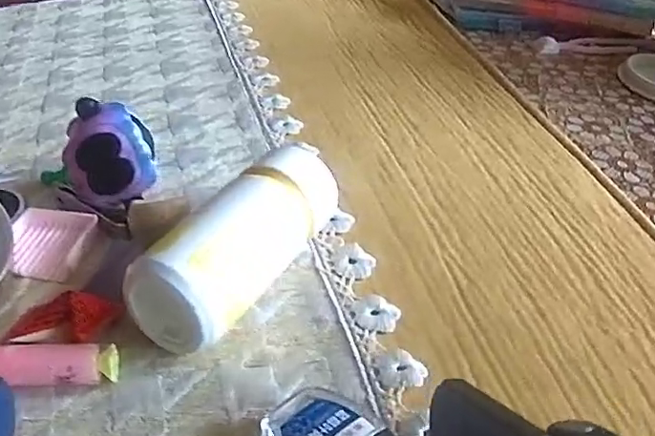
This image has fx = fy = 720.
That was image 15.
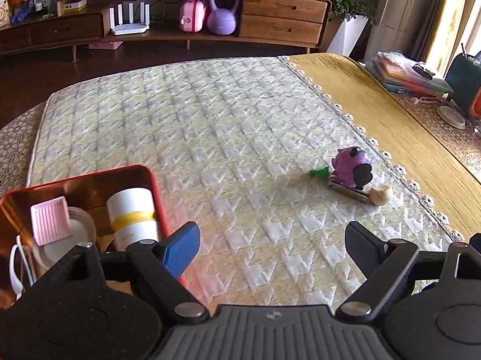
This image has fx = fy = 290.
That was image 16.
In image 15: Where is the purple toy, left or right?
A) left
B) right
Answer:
A
